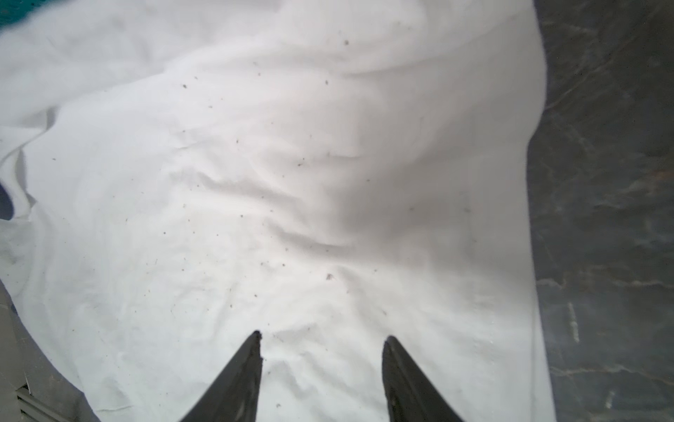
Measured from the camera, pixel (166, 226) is 21.8 centimetres away.
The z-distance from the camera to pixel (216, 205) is 18.7 centimetres.
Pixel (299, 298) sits 16.7 centimetres from the camera.
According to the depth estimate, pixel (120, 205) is 24.5 centimetres from the camera.
